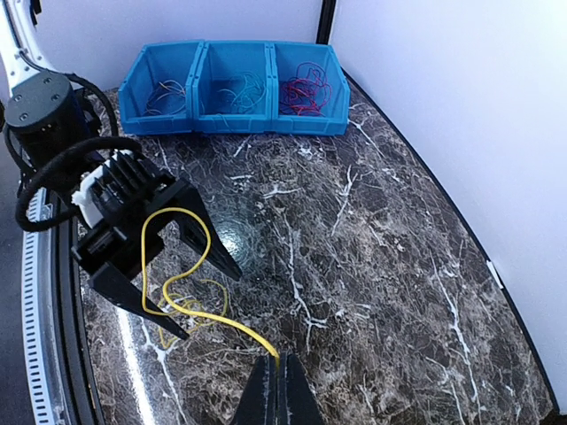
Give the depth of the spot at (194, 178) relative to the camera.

Along the camera's viewing axis, the spot at (194, 178) is 54.2 centimeters out.

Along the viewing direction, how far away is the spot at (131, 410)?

Looking through the camera, the spot at (131, 410) is about 32.3 centimeters away.

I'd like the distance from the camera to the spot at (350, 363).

Relative to the camera, the spot at (350, 363) sits at a depth of 38.8 centimeters.

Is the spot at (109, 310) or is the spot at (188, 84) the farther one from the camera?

Comparing how far the spot at (109, 310) and the spot at (188, 84) are from the camera, the farther is the spot at (188, 84).

